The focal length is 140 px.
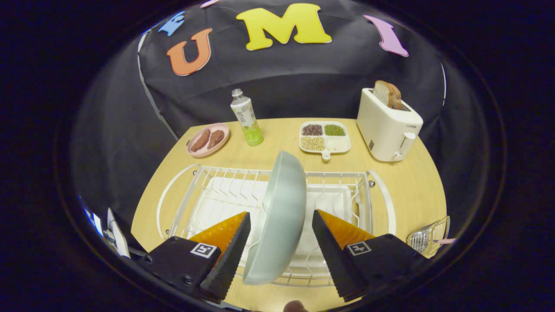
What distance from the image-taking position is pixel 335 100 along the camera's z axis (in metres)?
0.53

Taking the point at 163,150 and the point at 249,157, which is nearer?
the point at 249,157

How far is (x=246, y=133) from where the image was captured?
1.478 ft

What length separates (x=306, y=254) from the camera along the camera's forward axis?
0.706 ft

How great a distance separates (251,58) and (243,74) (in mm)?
97

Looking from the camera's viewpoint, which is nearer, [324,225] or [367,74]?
[324,225]

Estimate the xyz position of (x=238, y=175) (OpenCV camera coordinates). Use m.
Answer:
(-0.123, 0.053, 0.386)

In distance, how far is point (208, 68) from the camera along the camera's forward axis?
44.4 cm

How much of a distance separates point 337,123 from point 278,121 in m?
0.25

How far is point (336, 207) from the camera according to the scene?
282 millimetres

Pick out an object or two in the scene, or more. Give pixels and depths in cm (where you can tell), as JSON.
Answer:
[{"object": "white divided tray", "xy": [325, 138], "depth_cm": 45.8}, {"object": "pink plate", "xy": [209, 138], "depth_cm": 55.9}, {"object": "white toaster", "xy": [388, 125], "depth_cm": 25.7}, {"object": "plastic bottle", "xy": [246, 117], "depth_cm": 39.4}, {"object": "pale grey-green plate", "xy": [277, 221]}, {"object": "small wire basket", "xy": [429, 235]}]

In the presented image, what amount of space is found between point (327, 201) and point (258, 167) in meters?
0.22

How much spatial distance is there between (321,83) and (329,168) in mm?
406

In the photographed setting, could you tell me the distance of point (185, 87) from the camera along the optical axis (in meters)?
0.52

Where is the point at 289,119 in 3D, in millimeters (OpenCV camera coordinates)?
(36, -203, 592)

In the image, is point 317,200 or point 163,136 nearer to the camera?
point 317,200

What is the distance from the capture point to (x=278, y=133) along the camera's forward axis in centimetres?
53.0

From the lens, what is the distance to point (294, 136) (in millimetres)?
503
